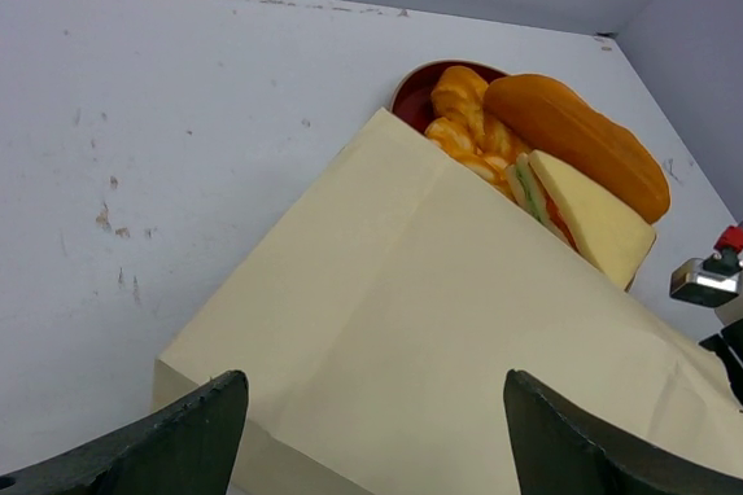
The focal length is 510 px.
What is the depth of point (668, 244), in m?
0.626
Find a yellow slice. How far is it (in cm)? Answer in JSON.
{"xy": [613, 237], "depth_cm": 43.3}
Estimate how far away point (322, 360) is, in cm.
21.8
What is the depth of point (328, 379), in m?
0.216
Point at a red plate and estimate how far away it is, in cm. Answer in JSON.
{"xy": [411, 106], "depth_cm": 48.8}
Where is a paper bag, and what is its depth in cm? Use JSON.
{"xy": [377, 320], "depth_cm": 23.7}
